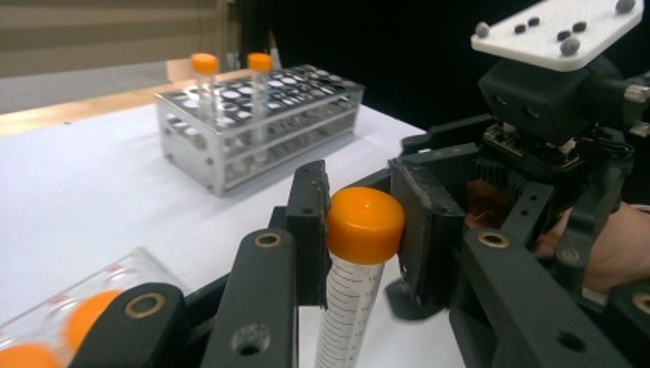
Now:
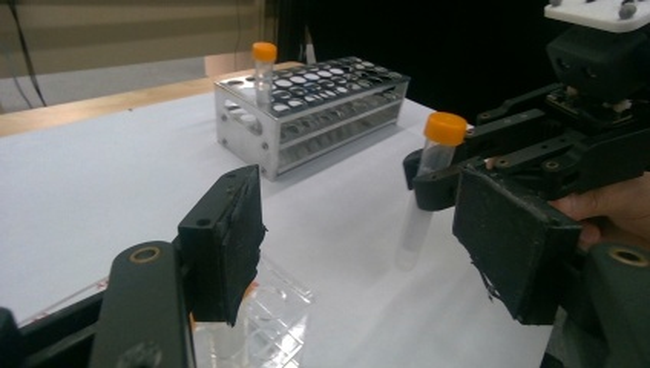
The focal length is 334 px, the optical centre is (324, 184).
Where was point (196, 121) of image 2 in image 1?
[141, 135]
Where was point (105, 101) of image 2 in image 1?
[39, 114]
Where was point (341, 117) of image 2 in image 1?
[293, 128]
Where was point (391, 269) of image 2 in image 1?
hidden
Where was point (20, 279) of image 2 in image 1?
out of view
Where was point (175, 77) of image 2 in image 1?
[135, 82]
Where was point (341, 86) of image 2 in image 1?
[292, 96]
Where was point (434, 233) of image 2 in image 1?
hidden
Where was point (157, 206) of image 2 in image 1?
[89, 230]
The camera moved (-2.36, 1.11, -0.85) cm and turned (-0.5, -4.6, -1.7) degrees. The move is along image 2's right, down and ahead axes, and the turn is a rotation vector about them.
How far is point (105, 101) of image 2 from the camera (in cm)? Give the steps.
Same point in image 1: (39, 114)
Lens distortion: small
Corrected for the turn = (39, 114) rotated by (0.5, 4.6, 1.7) degrees = (84, 108)
Disparity in x = 84 - 105 = -21 px
Pixels from centre = 84 - 324 = -240 px
Depth = (focal length · move right - pixels from centre · move ahead) / disparity = (334 · (-2.36) - (-240) · (-0.85)) / (-21) = (-788.24 - 204) / (-21) = -992.24 / (-21) = 47.2 cm
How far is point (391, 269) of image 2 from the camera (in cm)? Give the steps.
Same point in image 1: hidden, so can't triangulate
Depth ≈ 27.7 cm
